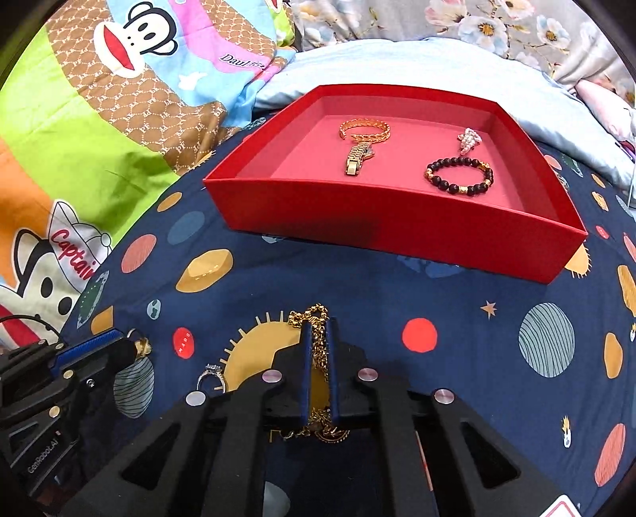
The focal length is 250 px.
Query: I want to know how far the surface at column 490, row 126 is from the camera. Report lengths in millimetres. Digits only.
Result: 217
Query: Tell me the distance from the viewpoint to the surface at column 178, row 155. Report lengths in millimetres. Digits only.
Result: 279
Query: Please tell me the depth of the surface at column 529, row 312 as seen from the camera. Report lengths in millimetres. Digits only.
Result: 105
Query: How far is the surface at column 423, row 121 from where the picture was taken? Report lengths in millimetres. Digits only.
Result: 252
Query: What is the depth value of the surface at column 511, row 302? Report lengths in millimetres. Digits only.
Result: 113
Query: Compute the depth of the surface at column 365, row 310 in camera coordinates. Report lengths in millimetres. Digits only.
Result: 130
